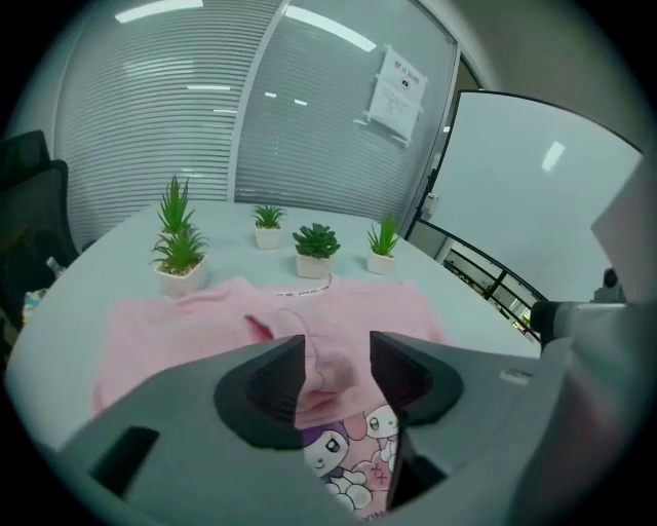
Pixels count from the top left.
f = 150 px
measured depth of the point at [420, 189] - 0.937 m.
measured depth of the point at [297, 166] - 0.614 m.
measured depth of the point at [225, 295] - 0.172 m.
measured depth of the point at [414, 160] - 0.830 m.
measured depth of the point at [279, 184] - 0.625 m.
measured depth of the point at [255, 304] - 0.176 m.
